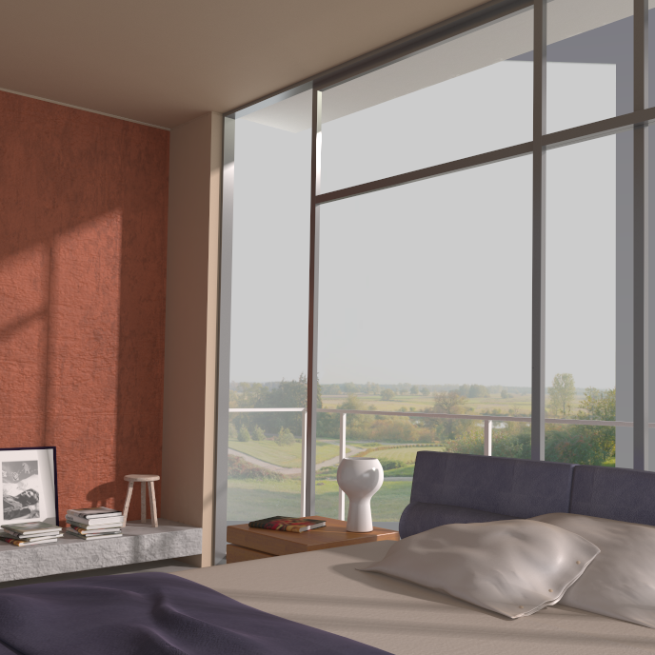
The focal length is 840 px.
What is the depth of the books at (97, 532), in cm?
546.3
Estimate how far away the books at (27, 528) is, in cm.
521.4
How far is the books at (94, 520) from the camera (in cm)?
546.2
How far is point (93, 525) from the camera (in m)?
5.448
